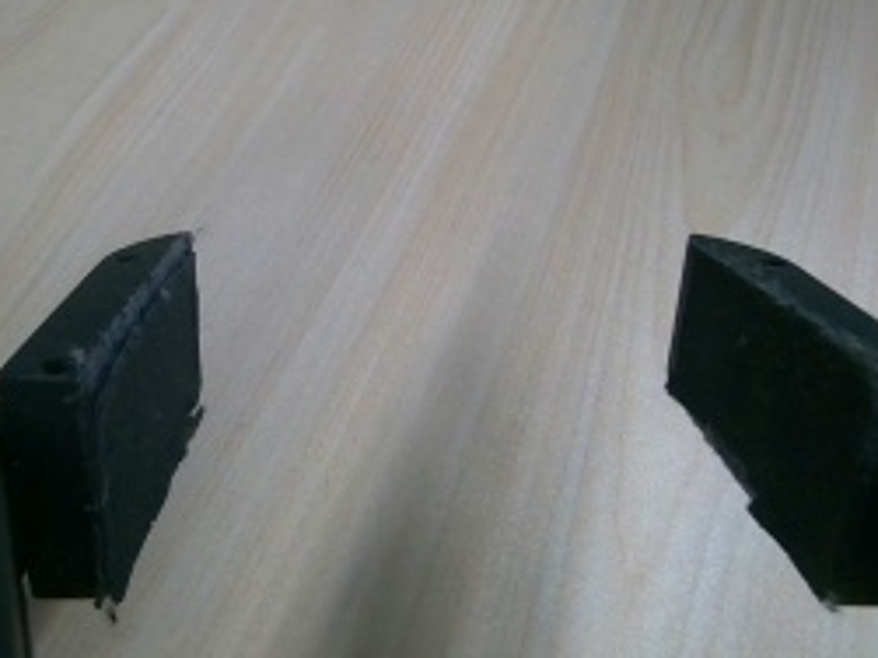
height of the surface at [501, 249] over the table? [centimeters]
Around 0.0 cm.
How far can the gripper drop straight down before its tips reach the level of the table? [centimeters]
Around 5.4 cm.
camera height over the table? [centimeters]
Around 15.3 cm.
